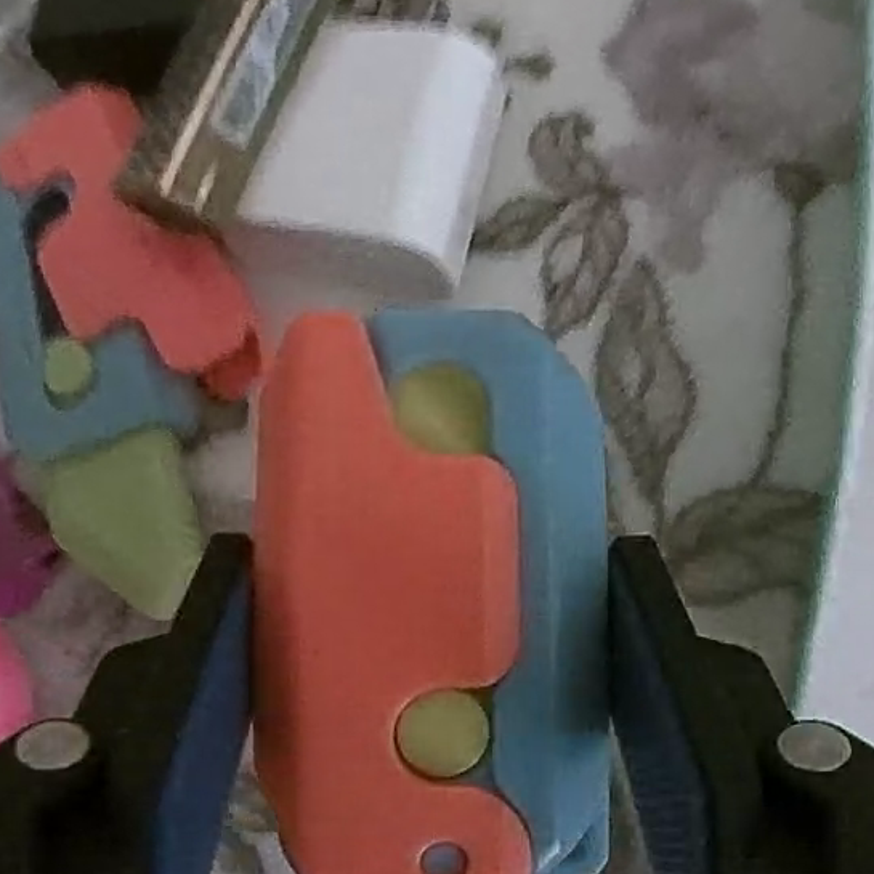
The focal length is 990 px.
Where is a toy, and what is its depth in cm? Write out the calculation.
Pixel: (433, 456)
Opposite edges: (255, 609), (604, 601)
Size in the image = sqrt((604 - 255)**2 + (609 - 601)**2) = 349 px
True size ~ 4.0 cm
Depth = focal length * true size / size in the image = 990 * 4.0 / 349 = 11.3 cm
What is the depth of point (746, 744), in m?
0.081
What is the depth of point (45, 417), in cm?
17.1
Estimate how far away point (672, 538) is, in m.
0.156
